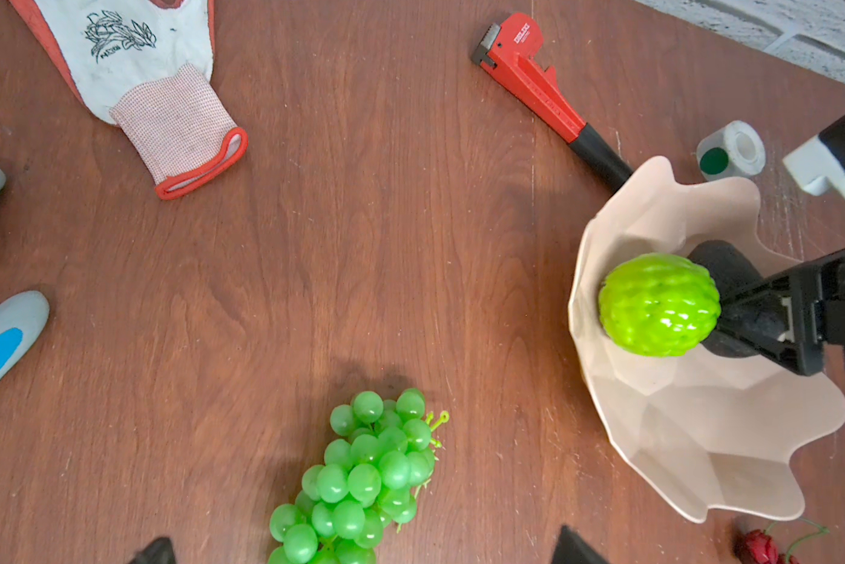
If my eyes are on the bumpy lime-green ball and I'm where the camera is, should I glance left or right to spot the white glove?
left
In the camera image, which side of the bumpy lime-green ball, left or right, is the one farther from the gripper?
right
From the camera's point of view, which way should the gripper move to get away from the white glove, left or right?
right
